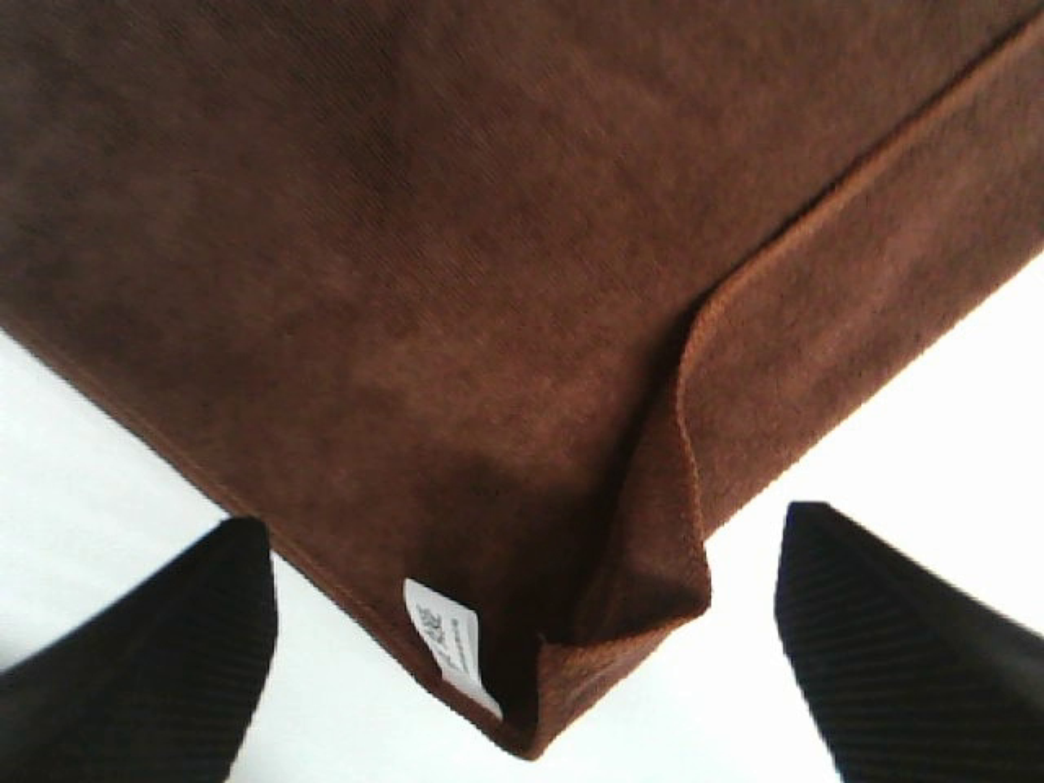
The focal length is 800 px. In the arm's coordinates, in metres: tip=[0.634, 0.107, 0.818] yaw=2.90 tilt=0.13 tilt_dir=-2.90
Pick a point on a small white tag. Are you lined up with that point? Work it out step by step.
Small white tag: pixel (449, 645)
Spot straight below the gripper: (473, 380)
Error right in the image ≈ -0.007 m
Error up in the image ≈ -0.065 m
Image right, in the arm's axes = (cos(yaw), sin(yaw)) = (cos(2.90), sin(2.90)) = (-0.971, 0.239)
Image up, in the arm's axes = (-sin(yaw), cos(yaw)) = (-0.239, -0.971)
Move = error right · image right + error up · image up = -0.007 · (-0.971, 0.239) + (-0.065) · (-0.239, -0.971) = (0.022, 0.061) m
New position = tip + move = (0.634, 0.107) + (0.022, 0.061) = (0.656, 0.168) m
Length of the move = √(0.022² + 0.061²) = 0.065 m
Lined up (within 0.02 m)? 0.065 ≥ 0.02, so no
